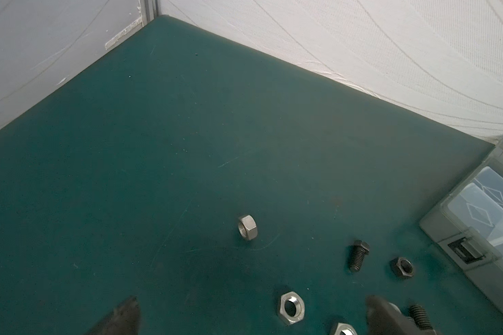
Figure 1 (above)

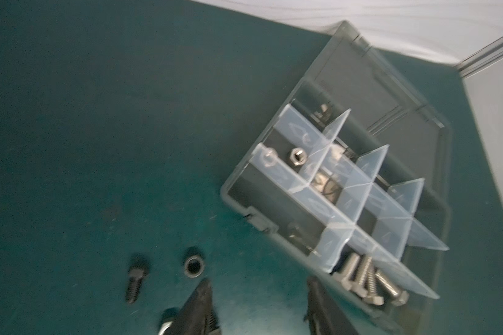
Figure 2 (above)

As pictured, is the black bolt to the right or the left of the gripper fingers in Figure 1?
right

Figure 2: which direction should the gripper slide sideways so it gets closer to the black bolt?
left

